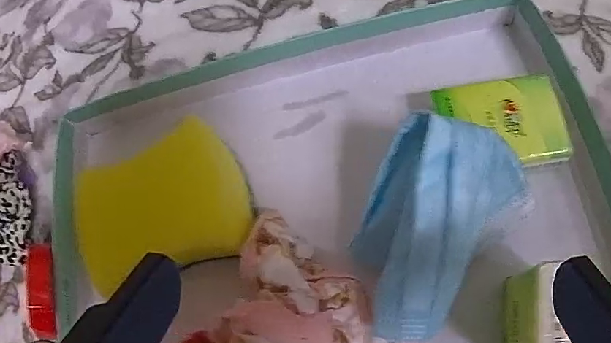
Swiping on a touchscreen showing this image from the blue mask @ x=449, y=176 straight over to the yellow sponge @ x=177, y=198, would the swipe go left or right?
left
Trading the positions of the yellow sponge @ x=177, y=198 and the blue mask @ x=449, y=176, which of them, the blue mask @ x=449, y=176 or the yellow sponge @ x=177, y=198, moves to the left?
the blue mask
